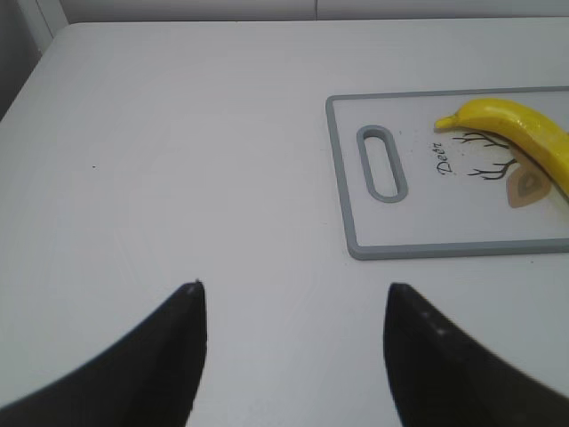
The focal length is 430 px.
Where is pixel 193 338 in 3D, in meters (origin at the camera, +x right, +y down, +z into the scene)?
(-0.023, 0.034, 0.108)

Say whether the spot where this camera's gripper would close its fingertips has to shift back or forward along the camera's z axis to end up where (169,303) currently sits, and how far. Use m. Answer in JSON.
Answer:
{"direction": "back", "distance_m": 0.018}

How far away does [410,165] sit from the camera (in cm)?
45.1

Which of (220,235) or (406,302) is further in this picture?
(220,235)

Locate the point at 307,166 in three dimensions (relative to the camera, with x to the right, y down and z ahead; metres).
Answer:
(0.021, -0.036, 0.460)

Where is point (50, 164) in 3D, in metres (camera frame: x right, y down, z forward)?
(-0.252, -0.039, 0.468)

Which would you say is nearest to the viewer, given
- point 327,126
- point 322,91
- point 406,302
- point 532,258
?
point 406,302

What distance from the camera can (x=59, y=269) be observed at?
385 millimetres

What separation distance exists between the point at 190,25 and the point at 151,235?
14.85 inches

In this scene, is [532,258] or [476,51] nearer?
[532,258]

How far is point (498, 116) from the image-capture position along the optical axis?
457mm

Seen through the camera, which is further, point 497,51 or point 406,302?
point 497,51

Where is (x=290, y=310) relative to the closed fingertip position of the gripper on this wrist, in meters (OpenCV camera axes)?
(0.001, 0.058, 0.237)

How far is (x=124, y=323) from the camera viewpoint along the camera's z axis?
0.35m

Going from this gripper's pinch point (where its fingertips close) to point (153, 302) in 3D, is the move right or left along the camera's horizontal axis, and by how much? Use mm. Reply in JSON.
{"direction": "left", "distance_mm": 113}

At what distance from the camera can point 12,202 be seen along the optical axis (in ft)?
1.43

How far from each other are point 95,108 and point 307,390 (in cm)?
40.6

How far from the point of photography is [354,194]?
428mm

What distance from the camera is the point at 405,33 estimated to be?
62.1cm

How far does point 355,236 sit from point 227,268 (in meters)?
0.12

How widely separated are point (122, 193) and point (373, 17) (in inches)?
18.23

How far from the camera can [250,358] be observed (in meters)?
0.33

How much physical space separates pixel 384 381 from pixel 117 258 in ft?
0.81

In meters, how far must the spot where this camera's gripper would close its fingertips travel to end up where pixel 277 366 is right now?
0.23

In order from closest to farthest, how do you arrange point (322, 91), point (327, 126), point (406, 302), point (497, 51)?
point (406, 302) → point (327, 126) → point (322, 91) → point (497, 51)

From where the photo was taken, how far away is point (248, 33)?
63.1 cm

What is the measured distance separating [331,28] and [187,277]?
0.43 metres
